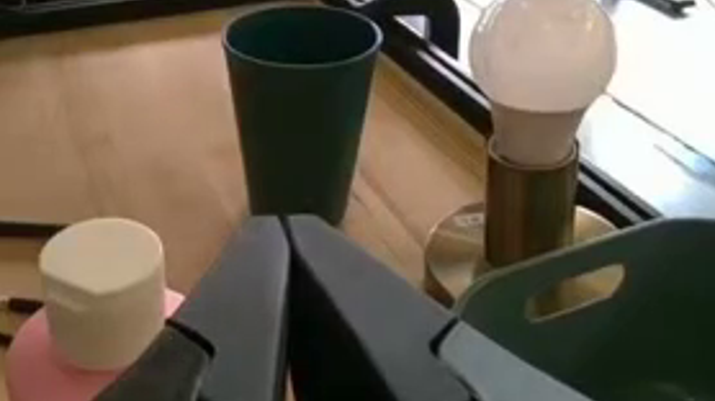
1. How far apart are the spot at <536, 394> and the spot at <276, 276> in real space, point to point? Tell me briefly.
The spot at <536, 394> and the spot at <276, 276> sit about 2.9 centimetres from each other.
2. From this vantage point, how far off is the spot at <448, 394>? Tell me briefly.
The depth of the spot at <448, 394> is 6.5 centimetres.
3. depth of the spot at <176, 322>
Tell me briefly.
Along the camera's viewing axis, the spot at <176, 322> is 7.3 centimetres out.
